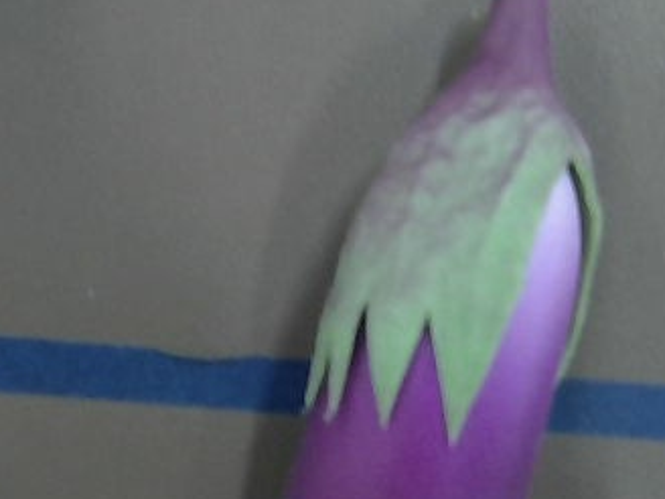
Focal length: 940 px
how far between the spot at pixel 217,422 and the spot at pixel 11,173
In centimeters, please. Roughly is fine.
6

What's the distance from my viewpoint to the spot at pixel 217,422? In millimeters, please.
164

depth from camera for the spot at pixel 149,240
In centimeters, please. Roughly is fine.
17

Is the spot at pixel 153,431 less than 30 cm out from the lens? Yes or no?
Yes

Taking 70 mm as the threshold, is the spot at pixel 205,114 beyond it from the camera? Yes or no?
Yes

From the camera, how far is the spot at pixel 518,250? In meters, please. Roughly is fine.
0.13

